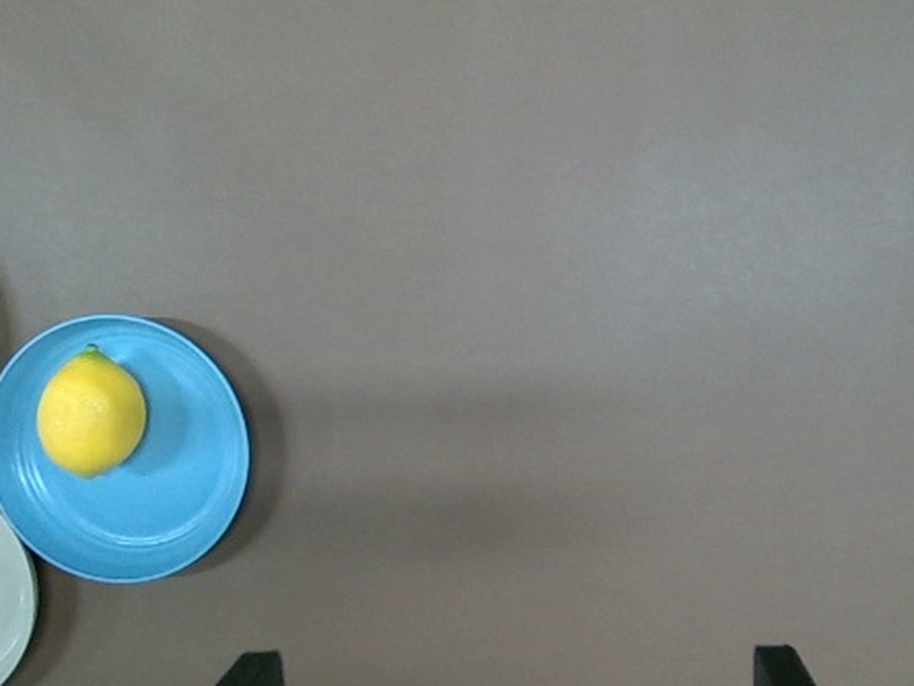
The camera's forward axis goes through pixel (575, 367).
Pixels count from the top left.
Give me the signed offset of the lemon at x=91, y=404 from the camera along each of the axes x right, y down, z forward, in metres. -0.331, 0.025, 0.541
